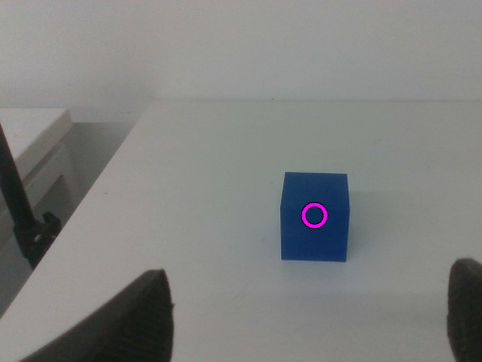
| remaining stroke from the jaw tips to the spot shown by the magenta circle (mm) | 195 |
